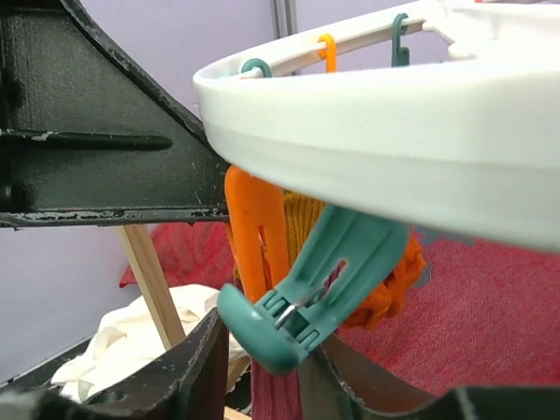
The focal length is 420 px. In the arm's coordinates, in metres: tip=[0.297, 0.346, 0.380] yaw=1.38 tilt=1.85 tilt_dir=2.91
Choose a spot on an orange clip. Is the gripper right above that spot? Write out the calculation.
Orange clip: at (257, 231)
Going straight down, the gripper lands at: (258, 317)
Offset right in the image: about 0.006 m
Offset up in the image: about -0.012 m, after correcting for the viewing angle (in raw pixels, the point is above the landing spot)
Image right, in the arm's axes = (cos(yaw), sin(yaw)) = (cos(1.38), sin(1.38)) = (0.190, 0.982)
Image up, in the arm's axes = (-sin(yaw), cos(yaw)) = (-0.982, 0.190)
Move = offset right * image right + offset up * image up = 0.006 * (0.190, 0.982) + (-0.012) * (-0.982, 0.190) = (0.013, 0.004) m
New position = tip + move = (0.297, 0.346) + (0.013, 0.004) = (0.310, 0.350) m
Length of the move = sqrt(0.013^2 + 0.004^2) = 0.014 m
Lined up (within 0.02 m)? 0.014 < 0.02, so yes
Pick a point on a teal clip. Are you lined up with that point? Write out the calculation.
Teal clip: at (282, 328)
Going straight down, the gripper lands at: (258, 317)
Offset right in the image: about 0.011 m
Offset up in the image: about -0.040 m
Image right, in the arm's axes = (cos(yaw), sin(yaw)) = (cos(1.38), sin(1.38)) = (0.190, 0.982)
Image up, in the arm's axes = (-sin(yaw), cos(yaw)) = (-0.982, 0.190)
Move = offset right * image right + offset up * image up = 0.011 * (0.190, 0.982) + (-0.040) * (-0.982, 0.190) = (0.041, 0.003) m
New position = tip + move = (0.297, 0.346) + (0.041, 0.003) = (0.338, 0.349) m
Length of the move = sqrt(0.041^2 + 0.003^2) = 0.041 m
Lined up (within 0.02 m)? 0.041 >= 0.02, so no
